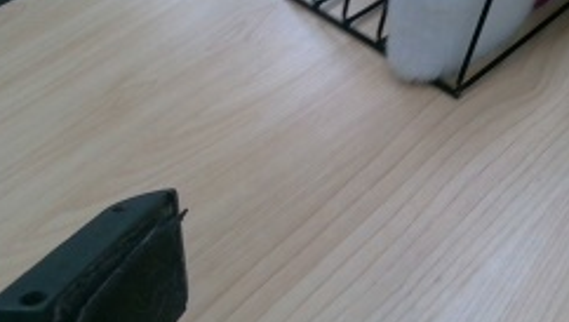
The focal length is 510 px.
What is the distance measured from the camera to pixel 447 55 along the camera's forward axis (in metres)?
0.259

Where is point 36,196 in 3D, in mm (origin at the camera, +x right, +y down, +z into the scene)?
(-131, 19, 291)

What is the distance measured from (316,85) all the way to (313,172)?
0.065 metres

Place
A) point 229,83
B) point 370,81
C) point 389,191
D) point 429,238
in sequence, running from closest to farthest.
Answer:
point 429,238 → point 389,191 → point 370,81 → point 229,83

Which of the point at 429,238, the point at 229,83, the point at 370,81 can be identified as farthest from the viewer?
the point at 229,83

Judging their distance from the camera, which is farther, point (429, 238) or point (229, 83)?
point (229, 83)

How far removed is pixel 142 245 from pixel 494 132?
0.697 feet

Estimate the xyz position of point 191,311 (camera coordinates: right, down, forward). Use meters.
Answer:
(-0.039, 0.065, 0.224)

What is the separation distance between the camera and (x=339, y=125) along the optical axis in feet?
0.903

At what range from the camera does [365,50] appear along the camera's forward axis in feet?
1.019

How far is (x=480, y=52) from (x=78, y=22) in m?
0.289

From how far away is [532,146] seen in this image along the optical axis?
0.779 ft

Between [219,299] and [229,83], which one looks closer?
[219,299]

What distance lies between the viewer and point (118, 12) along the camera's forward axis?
395mm

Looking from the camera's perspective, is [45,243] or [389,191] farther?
[45,243]

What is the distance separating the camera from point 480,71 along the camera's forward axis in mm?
274

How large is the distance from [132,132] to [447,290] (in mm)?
198

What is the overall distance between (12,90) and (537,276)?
33.6 centimetres

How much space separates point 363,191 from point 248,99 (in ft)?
0.321

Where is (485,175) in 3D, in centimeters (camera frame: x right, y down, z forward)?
(9.6, 0.7, 23.3)

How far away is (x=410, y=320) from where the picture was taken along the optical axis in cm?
19.8

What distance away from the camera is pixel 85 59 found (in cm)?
36.5

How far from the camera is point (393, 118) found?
27.0 cm
